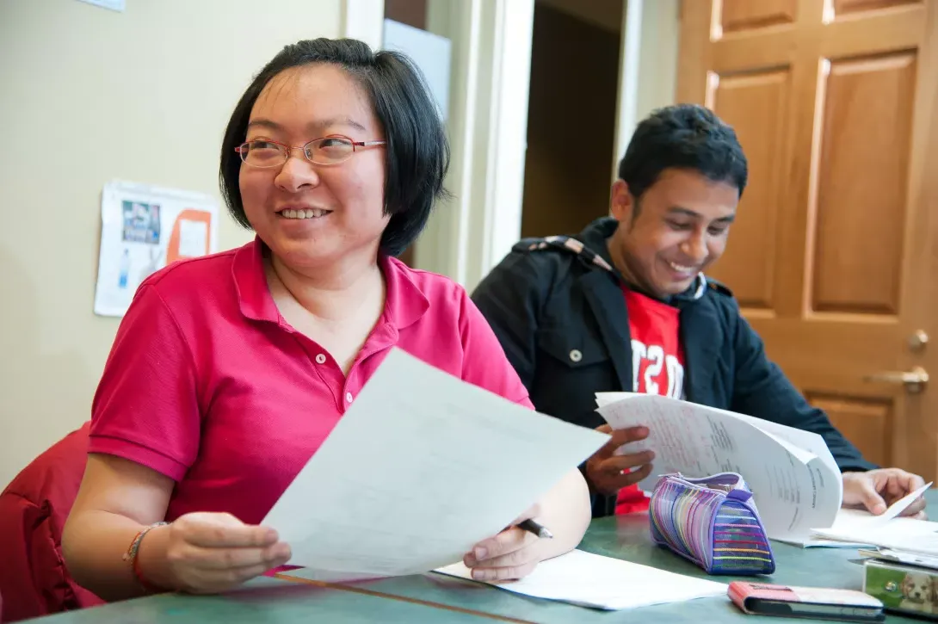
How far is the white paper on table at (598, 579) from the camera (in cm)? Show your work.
Opposite edges: (435, 570), (725, 594)
Real span ≈ 27.9 cm
Apparent span = √((725 - 435)² + (594 - 570)²) = 291 px
Focal length ≈ 900 px
Depth = focal length · real span / apparent span = 900 · 27.9 / 291 = 86.3 cm
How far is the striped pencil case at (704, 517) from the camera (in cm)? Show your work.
Opposite edges: (650, 530), (765, 530)
Real span ≈ 12.3 cm
Apparent span = 765 - 650 = 115 px
Depth = focal length · real span / apparent span = 900 · 12.3 / 115 = 96.3 cm
